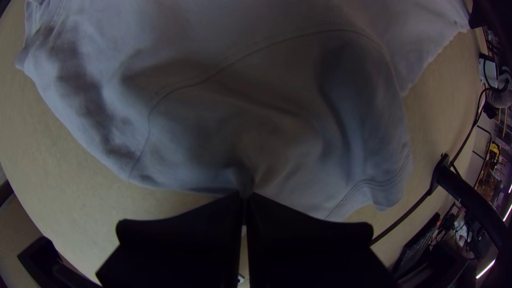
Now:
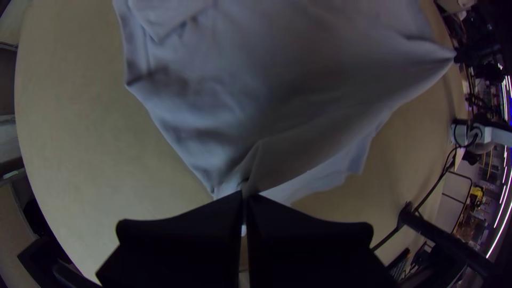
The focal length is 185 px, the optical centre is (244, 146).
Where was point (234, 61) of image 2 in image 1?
out of view
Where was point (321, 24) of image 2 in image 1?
out of view
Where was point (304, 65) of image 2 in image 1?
out of view
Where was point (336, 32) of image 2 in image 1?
out of view
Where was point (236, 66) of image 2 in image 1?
out of view
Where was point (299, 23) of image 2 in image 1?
out of view
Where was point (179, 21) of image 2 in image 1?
out of view
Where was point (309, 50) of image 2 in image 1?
out of view
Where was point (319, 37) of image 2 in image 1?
out of view
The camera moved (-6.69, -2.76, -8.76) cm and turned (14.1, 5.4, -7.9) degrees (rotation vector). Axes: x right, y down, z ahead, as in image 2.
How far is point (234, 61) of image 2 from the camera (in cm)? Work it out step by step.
In image 1: out of view, so can't triangulate
Depth ≈ 15.8 cm
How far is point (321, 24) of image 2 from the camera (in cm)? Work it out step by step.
In image 1: out of view, so can't triangulate
Depth ≈ 16.3 cm
